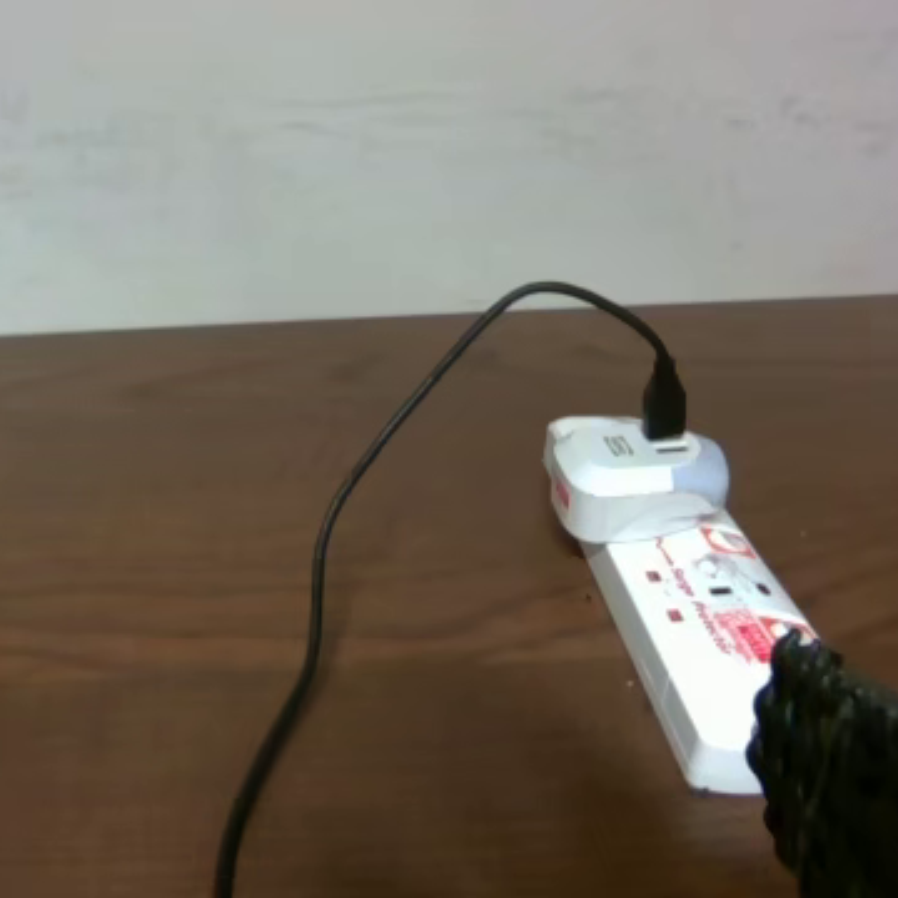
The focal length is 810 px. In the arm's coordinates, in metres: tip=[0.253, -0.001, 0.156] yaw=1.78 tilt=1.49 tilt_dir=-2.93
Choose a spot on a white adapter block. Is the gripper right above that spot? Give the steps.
White adapter block: at (704, 609)
Where the gripper would land: below the picture
Gap right in the picture ≈ 0.124 m
Gap up in the picture ≈ 0.165 m
Picture right, in the arm's axes = (cos(yaw), sin(yaw)) = (cos(1.78), sin(1.78)) = (-0.208, 0.978)
Picture up, in the arm's axes = (-sin(yaw), cos(yaw)) = (-0.978, -0.208)
Move = gap right · picture right + gap up · picture up = 0.124 · (-0.208, 0.978) + 0.165 · (-0.978, -0.208) = (-0.187, 0.087) m
Goal = tip + move = (0.253, -0.001) + (-0.187, 0.087) = (0.066, 0.086) m
Length of the move = √((-0.187)² + 0.087²) = 0.206 m
Lined up (within 0.02 m)? 0.206 ≥ 0.02, so no
